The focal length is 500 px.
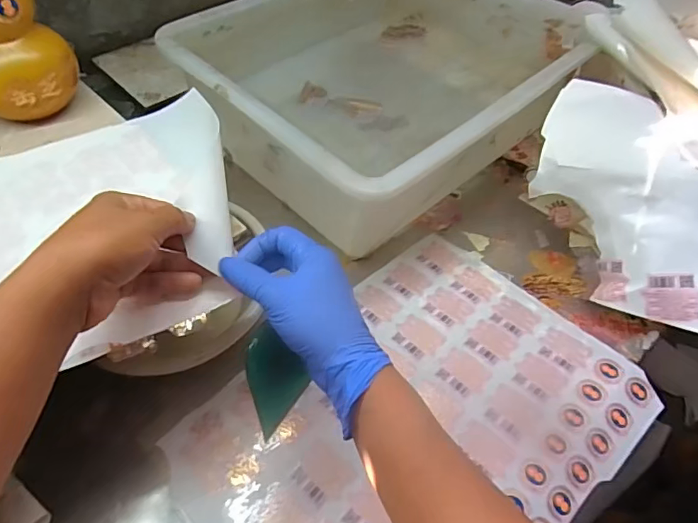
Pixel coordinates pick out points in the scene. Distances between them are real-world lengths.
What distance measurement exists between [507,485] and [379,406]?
0.189 meters

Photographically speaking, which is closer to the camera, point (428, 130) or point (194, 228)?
point (194, 228)

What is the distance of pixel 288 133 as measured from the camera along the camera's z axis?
47.1cm

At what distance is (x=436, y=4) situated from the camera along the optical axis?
778mm

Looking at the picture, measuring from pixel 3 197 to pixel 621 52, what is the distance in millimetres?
651

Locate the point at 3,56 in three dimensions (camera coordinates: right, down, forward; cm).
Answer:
(-31.0, -18.4, 43.2)

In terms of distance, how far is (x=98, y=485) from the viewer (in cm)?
41.0

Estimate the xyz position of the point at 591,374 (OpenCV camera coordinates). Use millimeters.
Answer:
(229, 106, 494)

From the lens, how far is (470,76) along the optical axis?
0.686 meters

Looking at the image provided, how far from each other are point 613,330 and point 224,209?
0.408 meters

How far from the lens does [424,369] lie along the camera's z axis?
1.568 ft

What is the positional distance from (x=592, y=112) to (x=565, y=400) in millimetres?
291

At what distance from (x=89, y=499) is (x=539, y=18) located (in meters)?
0.767

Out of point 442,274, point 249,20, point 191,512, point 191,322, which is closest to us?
point 191,322

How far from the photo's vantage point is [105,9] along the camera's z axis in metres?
0.778

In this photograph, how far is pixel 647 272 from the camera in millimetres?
494

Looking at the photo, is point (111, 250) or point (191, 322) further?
point (191, 322)

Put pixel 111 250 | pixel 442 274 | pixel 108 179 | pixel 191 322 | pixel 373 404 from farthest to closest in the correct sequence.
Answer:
pixel 442 274, pixel 108 179, pixel 191 322, pixel 373 404, pixel 111 250

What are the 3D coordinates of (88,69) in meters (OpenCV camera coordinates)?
(-0.425, -0.313, 0.792)

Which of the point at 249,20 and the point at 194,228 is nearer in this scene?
the point at 194,228

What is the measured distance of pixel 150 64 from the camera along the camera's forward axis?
0.796 metres

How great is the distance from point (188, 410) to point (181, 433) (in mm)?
21

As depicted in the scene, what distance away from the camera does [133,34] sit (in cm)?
83.4
